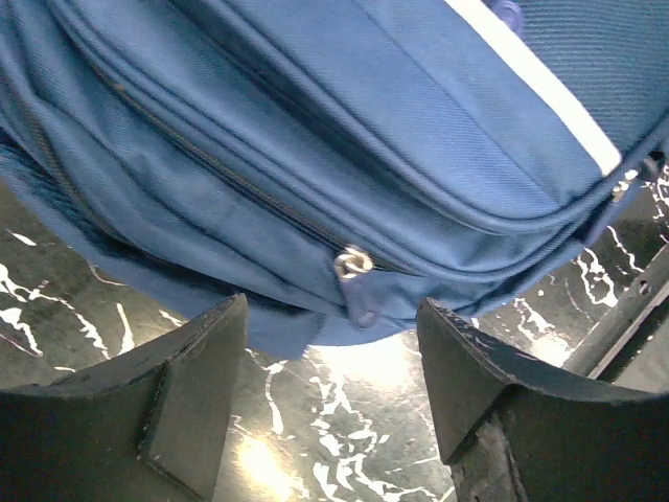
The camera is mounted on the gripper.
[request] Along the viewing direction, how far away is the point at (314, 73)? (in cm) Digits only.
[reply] 12.4
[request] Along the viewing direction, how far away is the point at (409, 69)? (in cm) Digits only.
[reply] 12.9
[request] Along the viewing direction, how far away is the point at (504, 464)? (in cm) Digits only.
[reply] 7.4
